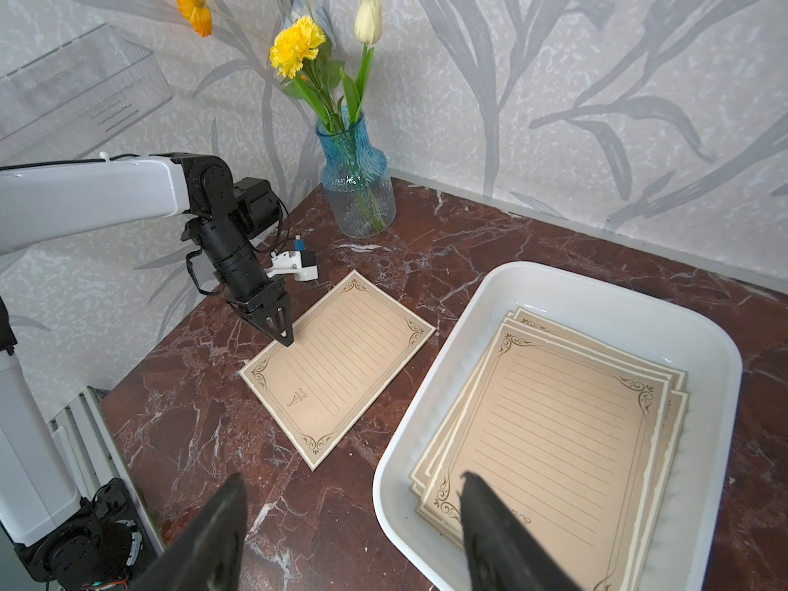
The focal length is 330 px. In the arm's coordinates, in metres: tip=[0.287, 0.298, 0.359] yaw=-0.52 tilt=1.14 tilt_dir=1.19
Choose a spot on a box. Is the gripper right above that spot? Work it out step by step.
Box: at (606, 292)
Where the gripper would land: (443, 552)
Offset right in the image ≈ 0.231 m
Offset up in the image ≈ 0.231 m
Image right, in the arm's axes = (cos(yaw), sin(yaw)) = (cos(-0.52), sin(-0.52)) = (0.868, -0.497)
Image up, in the arm's axes = (-sin(yaw), cos(yaw)) = (0.497, 0.868)
Move = offset right × image right + offset up × image up = 0.231 × (0.868, -0.497) + 0.231 × (0.497, 0.868) = (0.315, 0.086) m
Target = tip + move = (0.287, 0.298) + (0.315, 0.086) = (0.602, 0.384) m
Length of the move = √(0.315² + 0.086²) = 0.327 m
Lined up (within 0.02 m)? 0.327 ≥ 0.02, so no
